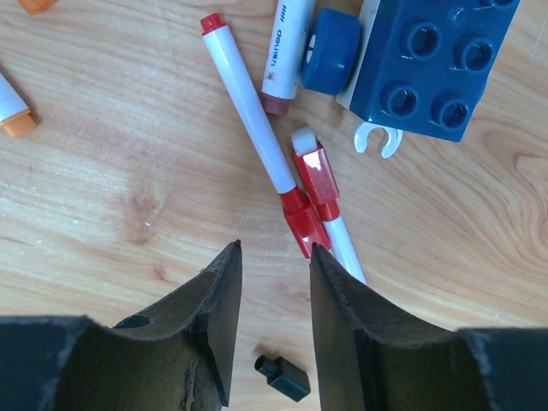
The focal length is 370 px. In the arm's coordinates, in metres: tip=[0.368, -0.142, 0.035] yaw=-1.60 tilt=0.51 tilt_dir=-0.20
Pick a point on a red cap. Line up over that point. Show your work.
Red cap: at (299, 213)
Spot straight below the gripper: (271, 226)
Error right in the picture ≈ 0.012 m
Error up in the picture ≈ 0.009 m
Picture right, in the arm's axes = (cos(yaw), sin(yaw)) = (cos(-1.60), sin(-1.60)) = (-0.029, -1.000)
Picture up, in the arm's axes = (-sin(yaw), cos(yaw)) = (1.000, -0.029)
Move = error right × picture right + error up × picture up = 0.012 × (-0.029, -1.000) + 0.009 × (1.000, -0.029) = (0.009, -0.012) m
Target = tip + move = (0.368, -0.142) + (0.009, -0.012) = (0.377, -0.154) m
Length of the move = √(0.009² + (-0.012)²) = 0.015 m
Lined up to begin with (within 0.02 m)? 0.015 < 0.02, so yes
